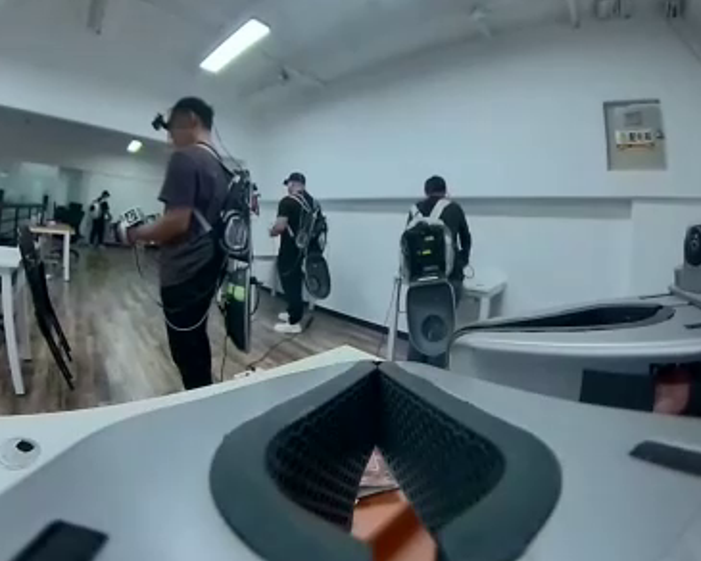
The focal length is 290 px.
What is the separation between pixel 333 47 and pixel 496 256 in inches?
115.33

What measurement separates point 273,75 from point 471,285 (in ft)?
12.000

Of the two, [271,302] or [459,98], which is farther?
[271,302]

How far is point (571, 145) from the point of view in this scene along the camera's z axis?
1721 millimetres

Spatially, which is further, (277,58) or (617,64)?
(277,58)

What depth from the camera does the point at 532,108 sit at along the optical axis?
1.844 meters

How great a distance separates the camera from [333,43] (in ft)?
8.574

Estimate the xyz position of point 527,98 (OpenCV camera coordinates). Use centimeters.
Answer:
(148.1, -147.0, 185.4)

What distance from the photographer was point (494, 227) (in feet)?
7.440

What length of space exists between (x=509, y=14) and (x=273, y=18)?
2405mm

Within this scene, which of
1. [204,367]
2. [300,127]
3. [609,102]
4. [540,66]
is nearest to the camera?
[204,367]

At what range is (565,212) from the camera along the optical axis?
1.884m

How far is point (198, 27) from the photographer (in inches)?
94.74

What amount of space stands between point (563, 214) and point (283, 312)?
10.152 feet

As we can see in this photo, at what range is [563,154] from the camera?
177.6 cm

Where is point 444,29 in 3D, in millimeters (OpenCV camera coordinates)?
(865, -2318, 1994)

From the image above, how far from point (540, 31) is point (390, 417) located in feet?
10.183

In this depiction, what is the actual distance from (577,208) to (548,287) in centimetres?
66.9

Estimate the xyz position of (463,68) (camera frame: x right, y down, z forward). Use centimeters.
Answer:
(106.4, -197.4, 214.2)

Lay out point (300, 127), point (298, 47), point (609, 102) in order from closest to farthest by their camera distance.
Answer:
point (609, 102)
point (298, 47)
point (300, 127)

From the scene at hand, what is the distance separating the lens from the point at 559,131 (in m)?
1.754

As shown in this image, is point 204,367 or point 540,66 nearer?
point 204,367

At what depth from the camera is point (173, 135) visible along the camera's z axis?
109.1 centimetres
